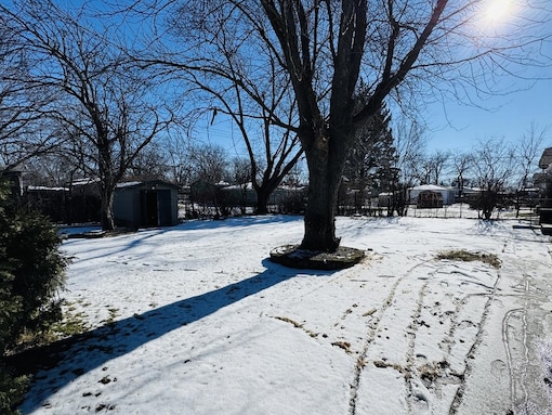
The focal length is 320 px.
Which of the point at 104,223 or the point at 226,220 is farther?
the point at 226,220

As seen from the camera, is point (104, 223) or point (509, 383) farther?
point (104, 223)

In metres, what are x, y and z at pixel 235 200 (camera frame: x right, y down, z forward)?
(-2.54, -0.39, 20.51)

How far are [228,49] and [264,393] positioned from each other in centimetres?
625

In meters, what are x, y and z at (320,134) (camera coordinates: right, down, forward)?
(0.86, -1.37, 6.08)

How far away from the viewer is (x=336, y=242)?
6566 mm

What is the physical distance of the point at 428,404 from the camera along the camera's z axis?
7.09ft

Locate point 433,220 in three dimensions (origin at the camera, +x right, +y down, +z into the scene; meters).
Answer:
(7.76, 0.65, 15.56)

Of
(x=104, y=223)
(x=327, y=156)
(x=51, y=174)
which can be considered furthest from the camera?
(x=51, y=174)

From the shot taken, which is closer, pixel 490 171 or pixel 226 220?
pixel 226 220

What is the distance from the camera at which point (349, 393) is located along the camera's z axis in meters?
2.25

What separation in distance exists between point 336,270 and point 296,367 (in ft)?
10.4

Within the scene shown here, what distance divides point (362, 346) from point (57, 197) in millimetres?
19866

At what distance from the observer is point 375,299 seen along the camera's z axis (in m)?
4.13

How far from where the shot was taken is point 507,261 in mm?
6410

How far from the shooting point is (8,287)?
7.11 ft

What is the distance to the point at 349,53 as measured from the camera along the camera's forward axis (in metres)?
5.90

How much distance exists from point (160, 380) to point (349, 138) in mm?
5088

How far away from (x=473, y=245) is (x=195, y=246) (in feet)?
24.0

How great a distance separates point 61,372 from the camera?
2544 mm

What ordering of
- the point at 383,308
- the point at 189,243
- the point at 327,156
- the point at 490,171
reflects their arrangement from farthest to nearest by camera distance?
1. the point at 490,171
2. the point at 189,243
3. the point at 327,156
4. the point at 383,308

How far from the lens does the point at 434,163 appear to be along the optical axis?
49662 mm

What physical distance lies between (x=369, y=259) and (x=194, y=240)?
5470 mm
